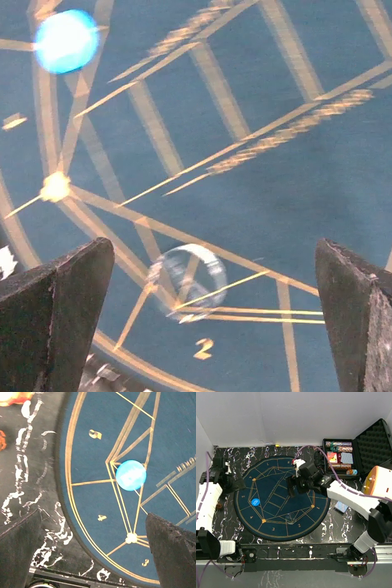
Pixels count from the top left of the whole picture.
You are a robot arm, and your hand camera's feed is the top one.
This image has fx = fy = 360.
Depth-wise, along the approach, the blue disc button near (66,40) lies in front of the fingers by two hundred twenty-four millimetres.
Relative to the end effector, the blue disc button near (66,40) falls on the left.
